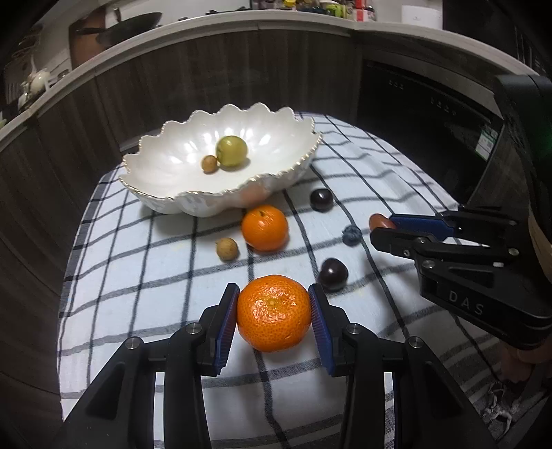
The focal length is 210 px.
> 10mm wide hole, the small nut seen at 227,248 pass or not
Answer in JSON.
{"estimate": false}
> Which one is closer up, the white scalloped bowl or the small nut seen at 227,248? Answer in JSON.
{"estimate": "small nut"}
